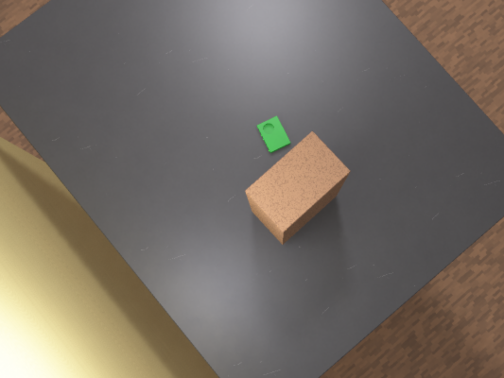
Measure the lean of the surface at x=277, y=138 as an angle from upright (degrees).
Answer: 89°
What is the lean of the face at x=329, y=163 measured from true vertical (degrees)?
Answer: 90°
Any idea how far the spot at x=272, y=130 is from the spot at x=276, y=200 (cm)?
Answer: 29cm
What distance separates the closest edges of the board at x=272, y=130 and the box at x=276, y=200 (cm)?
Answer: 5cm
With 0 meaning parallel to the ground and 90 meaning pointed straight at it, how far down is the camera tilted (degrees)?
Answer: 78°
